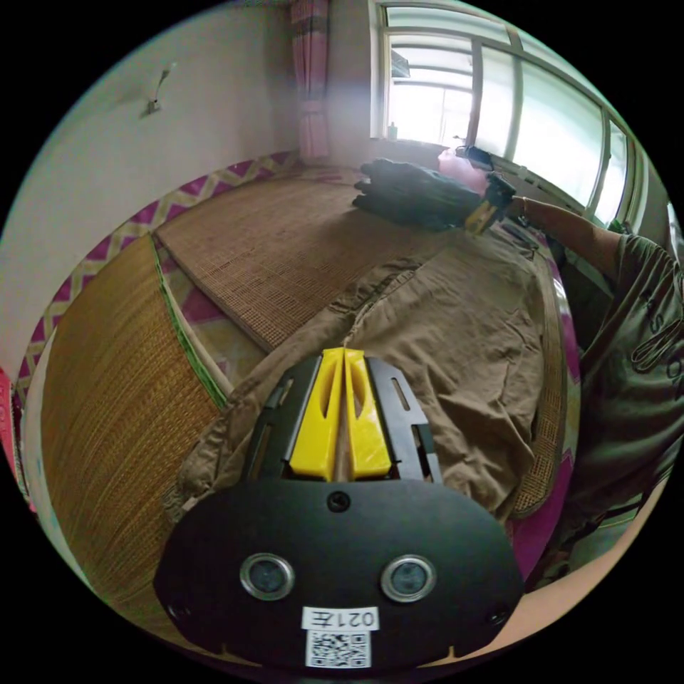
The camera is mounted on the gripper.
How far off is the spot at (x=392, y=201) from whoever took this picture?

58.9 cm

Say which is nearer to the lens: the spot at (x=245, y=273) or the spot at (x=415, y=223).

the spot at (x=245, y=273)

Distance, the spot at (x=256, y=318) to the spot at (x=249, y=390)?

16.5 cm

